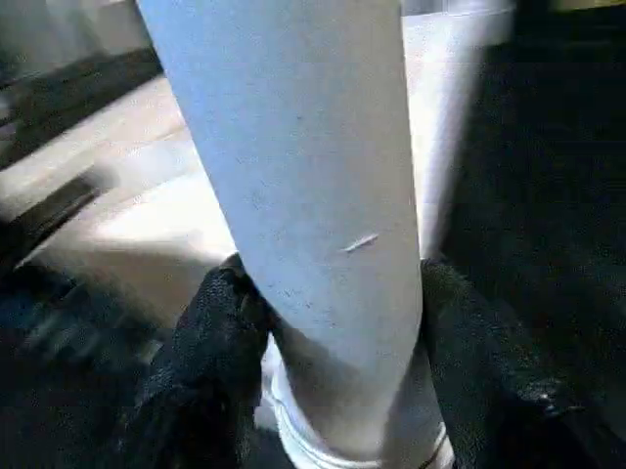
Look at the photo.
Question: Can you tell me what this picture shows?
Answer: A smooth, pale grey, tube-like object with a small light scratch-like mark sits between two black gripper fingers, against a blurred background.

Question: Is distance camera to the surface at (391,327) smaller than 5cm?
Answer: no

Question: Give an estimate of the distance between the spot located at (304,195) and the surface at (400,455).
Answer: around 8.2cm

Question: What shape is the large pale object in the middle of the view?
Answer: It is a long, smooth, rounded shape like a tube that narrows towards the bottom.

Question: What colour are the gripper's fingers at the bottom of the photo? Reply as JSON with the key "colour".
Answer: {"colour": "black"}

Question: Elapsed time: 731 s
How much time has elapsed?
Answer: 731 s

Question: does the surface at (340,409) exceed 4cm in distance from the camera
Answer: yes

